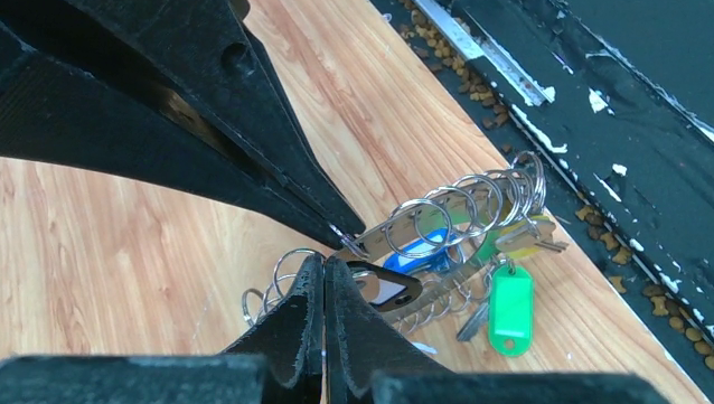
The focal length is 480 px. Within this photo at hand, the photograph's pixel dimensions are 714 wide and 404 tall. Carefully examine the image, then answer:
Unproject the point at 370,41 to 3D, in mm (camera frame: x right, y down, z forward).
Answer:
(10, -122, 371)

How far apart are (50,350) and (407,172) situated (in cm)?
35.1

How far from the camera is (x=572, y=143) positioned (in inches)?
11.30

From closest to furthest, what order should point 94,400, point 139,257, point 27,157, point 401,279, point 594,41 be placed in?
point 94,400 → point 27,157 → point 401,279 → point 594,41 → point 139,257

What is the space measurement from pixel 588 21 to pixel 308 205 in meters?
0.244

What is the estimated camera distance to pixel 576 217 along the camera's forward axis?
0.953ft

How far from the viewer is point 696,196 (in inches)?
9.97

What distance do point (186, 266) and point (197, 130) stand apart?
0.935ft

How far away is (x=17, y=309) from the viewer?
0.447 meters

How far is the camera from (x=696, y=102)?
264 millimetres

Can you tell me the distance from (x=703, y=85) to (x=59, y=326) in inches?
19.84

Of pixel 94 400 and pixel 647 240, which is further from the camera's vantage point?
pixel 647 240

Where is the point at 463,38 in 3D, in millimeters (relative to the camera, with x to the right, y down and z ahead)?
(73, -113, 339)

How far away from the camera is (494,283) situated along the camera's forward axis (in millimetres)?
271

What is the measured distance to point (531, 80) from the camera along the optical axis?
0.309 metres

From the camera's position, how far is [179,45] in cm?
9.5

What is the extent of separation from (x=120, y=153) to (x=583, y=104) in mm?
268

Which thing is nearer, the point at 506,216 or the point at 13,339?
the point at 506,216

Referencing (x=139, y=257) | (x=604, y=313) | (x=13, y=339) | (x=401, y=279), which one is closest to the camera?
(x=401, y=279)

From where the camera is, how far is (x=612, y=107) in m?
0.284

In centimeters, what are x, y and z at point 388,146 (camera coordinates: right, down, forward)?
(2.1, -3.8, 33.5)

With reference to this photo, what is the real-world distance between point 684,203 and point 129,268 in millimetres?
395

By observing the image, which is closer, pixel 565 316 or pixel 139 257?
pixel 565 316
